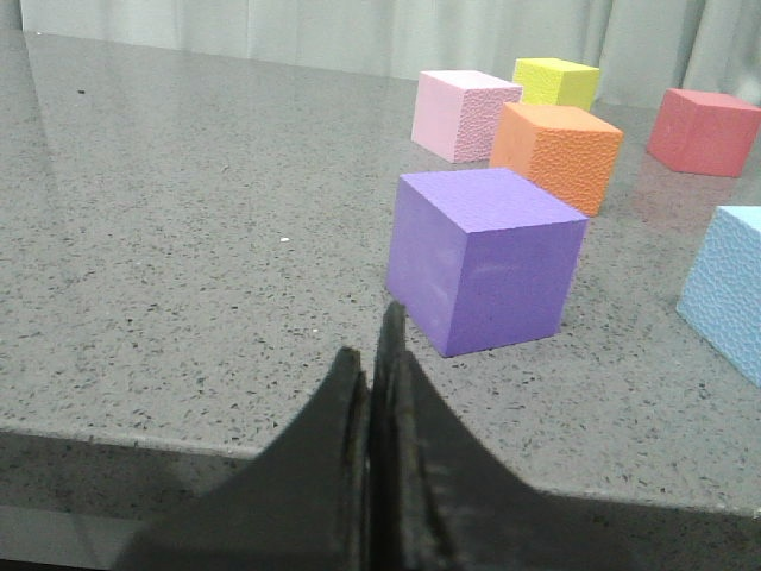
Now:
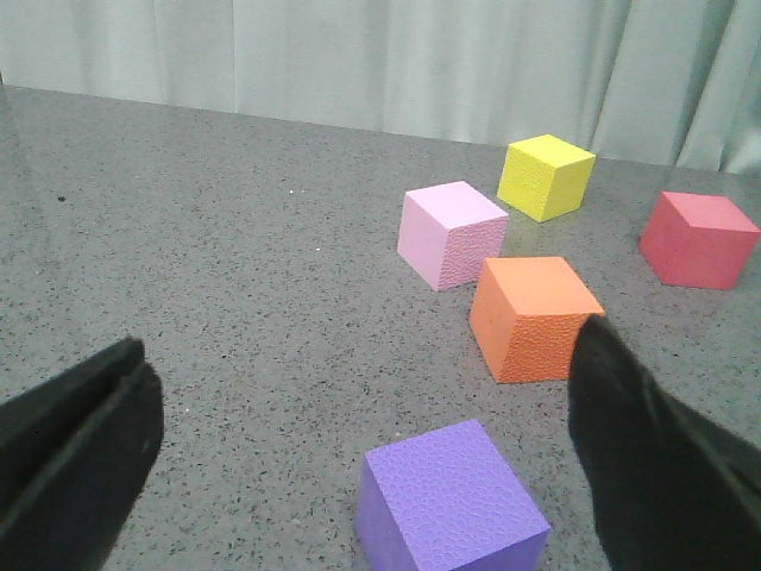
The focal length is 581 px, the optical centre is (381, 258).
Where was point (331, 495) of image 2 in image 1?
[359, 267]
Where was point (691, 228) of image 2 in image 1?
[698, 108]
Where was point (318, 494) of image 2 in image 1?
[346, 265]
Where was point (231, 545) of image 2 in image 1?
[262, 288]
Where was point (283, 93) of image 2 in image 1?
[295, 37]
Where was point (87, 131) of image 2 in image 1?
[105, 59]
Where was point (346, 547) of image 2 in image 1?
[377, 296]
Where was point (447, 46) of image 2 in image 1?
out of view
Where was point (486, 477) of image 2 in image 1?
[521, 193]
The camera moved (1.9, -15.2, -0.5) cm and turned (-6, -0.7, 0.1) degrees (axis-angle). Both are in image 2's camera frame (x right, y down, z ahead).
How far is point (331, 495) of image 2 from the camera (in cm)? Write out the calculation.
Match in image 1: (359, 267)
Lens distortion: small
Corrected for the turn = (359, 267) rotated by (6, 0.7, -0.1) degrees = (366, 206)
Disparity in y = 206 - 495 = -289 px
Pixels from centre = 206 - 258 = -52 px
Depth = (focal length * move down - pixels from centre * move ahead) / disparity = (581 * (-15.2) - (-52) * (-0.5)) / (-289) = (-8831.2 - 26) / (-289) = -8857.2 / (-289) = 30.6 cm
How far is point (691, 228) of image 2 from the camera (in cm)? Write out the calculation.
Match in image 1: (698, 108)
Lens distortion: small
Corrected for the turn = (698, 108) rotated by (6, 0.7, -0.1) degrees = (718, 39)
Disparity in y = 39 - 228 = -189 px
Pixels from centre = 39 - 258 = -219 px
Depth = (focal length * move down - pixels from centre * move ahead) / disparity = (581 * (-15.2) - (-219) * (-0.5)) / (-189) = (-8831.2 - 109.5) / (-189) = -8940.7 / (-189) = 47.3 cm
